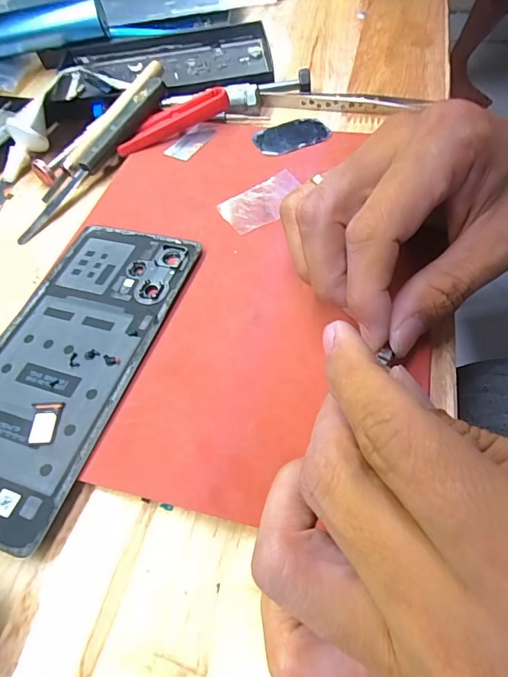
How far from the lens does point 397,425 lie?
96 mm

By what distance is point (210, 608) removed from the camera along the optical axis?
0.448 feet

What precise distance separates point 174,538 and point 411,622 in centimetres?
9.0

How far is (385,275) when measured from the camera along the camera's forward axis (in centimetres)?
15.1

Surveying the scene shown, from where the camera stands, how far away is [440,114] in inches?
5.74

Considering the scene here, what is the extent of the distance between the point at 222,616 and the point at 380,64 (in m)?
0.390

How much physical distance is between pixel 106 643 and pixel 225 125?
0.296 metres

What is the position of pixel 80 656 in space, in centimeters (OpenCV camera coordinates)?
(-5.6, 10.3, 13.2)

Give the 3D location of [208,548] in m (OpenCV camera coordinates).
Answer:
(-0.016, 0.075, 0.147)

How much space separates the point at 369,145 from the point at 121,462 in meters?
0.157

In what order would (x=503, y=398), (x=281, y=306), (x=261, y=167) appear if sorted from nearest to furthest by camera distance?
(x=281, y=306) < (x=261, y=167) < (x=503, y=398)

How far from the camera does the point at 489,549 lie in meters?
0.077

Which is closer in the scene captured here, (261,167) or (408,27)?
(261,167)

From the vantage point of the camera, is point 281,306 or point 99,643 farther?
point 281,306

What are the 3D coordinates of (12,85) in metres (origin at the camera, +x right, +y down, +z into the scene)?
(-0.212, -0.222, 0.373)

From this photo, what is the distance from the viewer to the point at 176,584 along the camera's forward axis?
0.142 meters

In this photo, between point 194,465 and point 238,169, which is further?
point 238,169

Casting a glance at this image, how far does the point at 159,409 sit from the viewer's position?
173mm

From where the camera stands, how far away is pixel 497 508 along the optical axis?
0.079 metres

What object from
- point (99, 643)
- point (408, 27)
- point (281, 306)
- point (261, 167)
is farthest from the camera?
point (408, 27)

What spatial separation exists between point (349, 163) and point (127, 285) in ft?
0.390

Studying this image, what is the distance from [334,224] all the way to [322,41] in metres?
0.303

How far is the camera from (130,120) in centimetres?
28.1
